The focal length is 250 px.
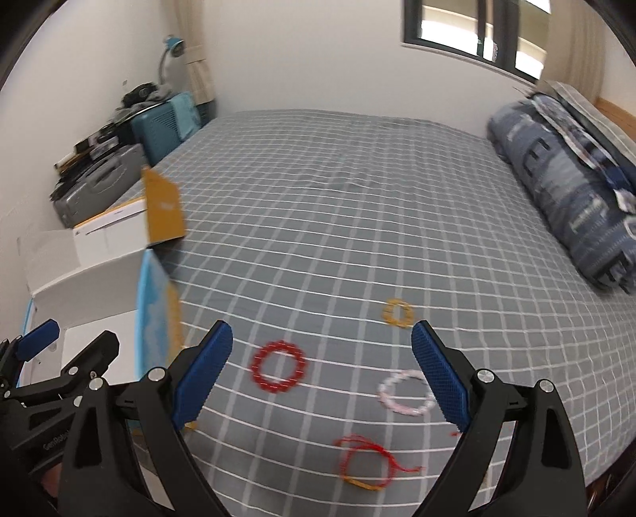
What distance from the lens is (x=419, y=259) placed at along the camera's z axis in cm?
44.0

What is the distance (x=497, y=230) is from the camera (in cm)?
51.8

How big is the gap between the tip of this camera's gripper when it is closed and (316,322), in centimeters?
22.4

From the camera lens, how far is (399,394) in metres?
0.269

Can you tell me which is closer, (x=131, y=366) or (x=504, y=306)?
(x=131, y=366)

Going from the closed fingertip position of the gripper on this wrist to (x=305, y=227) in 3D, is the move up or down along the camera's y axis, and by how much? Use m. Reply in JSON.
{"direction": "up", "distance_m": 0.105}

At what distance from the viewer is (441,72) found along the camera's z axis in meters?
0.753

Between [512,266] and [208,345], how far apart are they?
1.859ft

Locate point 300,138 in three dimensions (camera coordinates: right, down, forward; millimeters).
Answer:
(-96, -469, 862)

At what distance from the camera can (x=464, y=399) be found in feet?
0.201

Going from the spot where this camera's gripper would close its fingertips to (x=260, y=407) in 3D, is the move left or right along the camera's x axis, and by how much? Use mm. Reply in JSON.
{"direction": "left", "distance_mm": 83}

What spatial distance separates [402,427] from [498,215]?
2.025ft

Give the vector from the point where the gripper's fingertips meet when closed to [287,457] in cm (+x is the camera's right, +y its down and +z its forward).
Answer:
(-4.5, 19.1, 8.4)

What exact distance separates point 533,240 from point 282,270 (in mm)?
650

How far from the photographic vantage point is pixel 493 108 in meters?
0.782

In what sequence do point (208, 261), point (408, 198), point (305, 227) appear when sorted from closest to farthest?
point (208, 261)
point (305, 227)
point (408, 198)

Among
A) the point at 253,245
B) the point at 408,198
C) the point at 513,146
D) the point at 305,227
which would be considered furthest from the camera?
the point at 513,146

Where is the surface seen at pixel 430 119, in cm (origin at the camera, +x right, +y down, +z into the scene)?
(49.1, -66.0, 93.1)

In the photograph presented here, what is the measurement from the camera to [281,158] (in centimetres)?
76.5

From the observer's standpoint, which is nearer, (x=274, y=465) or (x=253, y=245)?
(x=274, y=465)

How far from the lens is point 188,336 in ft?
1.049

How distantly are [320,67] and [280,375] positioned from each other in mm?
1184

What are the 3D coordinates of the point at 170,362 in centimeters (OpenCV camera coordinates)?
(-19.5, 12.9, 24.4)

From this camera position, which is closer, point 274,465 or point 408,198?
point 274,465

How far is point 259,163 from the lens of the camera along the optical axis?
0.749 metres

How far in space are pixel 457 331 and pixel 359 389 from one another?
0.176 m

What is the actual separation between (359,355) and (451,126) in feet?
3.697
